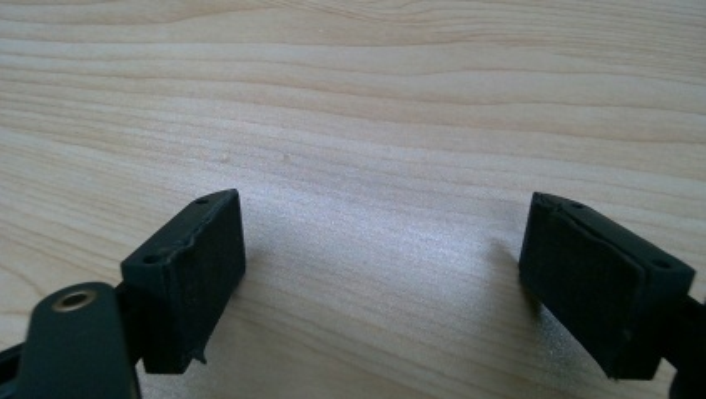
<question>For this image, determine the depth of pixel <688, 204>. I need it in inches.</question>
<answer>Pixel <688, 204> sits about 4.3 in away.</answer>
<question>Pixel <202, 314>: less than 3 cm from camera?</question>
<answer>no</answer>
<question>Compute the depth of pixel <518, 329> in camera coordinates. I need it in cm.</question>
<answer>About 9.4 cm.</answer>
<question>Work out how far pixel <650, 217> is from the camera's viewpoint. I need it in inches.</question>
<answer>Roughly 4.3 in.</answer>
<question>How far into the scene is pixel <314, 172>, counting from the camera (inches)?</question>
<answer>4.6 in from the camera.</answer>
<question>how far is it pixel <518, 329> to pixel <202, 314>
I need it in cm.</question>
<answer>roughly 7.7 cm</answer>
